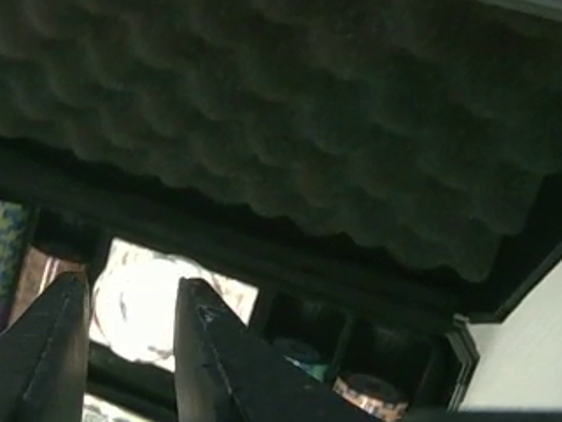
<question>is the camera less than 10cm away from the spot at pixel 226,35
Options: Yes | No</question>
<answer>No</answer>
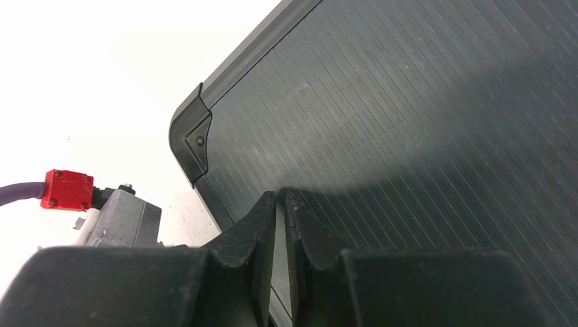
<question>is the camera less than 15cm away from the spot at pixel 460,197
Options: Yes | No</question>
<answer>Yes</answer>
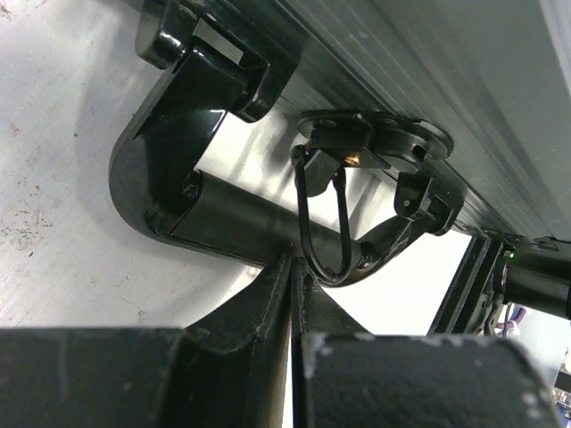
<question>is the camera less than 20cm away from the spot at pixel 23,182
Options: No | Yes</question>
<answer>Yes</answer>
